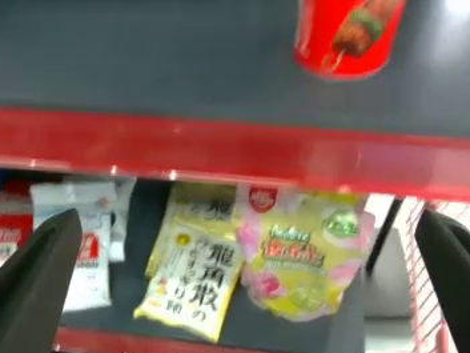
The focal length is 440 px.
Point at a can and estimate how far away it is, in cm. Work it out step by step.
Position in the image: (345, 27)
Endpoints: (296, 39), (393, 39)
Apparent span = 393 - 296 = 97 px
True span ≈ 6.0 cm
Depth = focal length * true span / apparent span = 440 * 6.0 / 97 = 27.2 cm
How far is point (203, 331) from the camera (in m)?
0.62
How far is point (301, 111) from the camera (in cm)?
27.4
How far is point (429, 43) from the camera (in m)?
0.31
